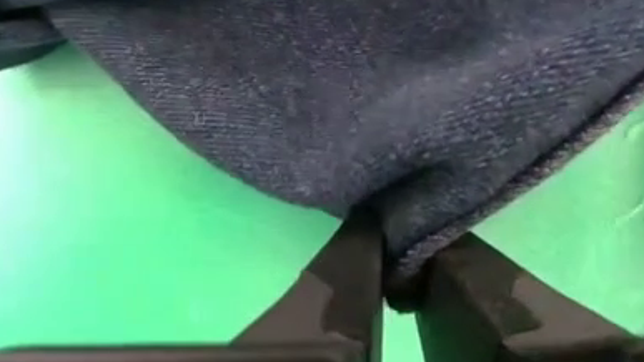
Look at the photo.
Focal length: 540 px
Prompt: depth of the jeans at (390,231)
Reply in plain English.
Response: 91 mm from the camera.

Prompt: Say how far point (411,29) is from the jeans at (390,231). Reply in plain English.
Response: The distance is about 41 mm.

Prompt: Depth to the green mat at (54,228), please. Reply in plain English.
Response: It's roughly 147 mm from the lens.

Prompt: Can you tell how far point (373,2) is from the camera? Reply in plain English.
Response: The depth is 105 mm.

